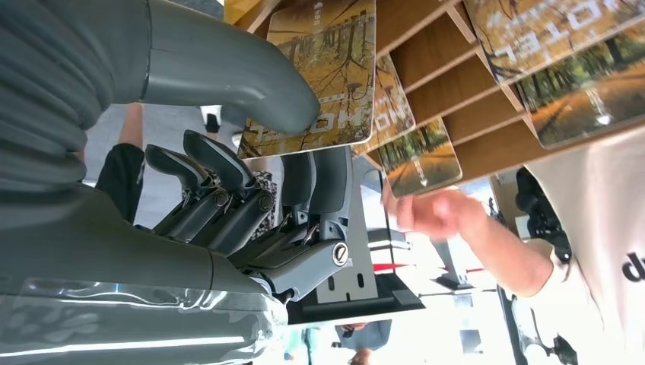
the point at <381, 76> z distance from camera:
13.3 cm
